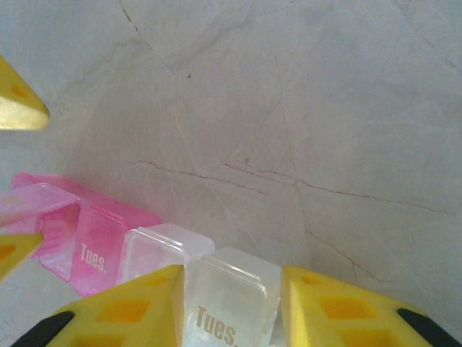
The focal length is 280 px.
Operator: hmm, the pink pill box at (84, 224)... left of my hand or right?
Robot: left
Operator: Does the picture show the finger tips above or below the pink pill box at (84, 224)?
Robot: below
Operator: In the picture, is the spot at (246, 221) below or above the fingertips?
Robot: above
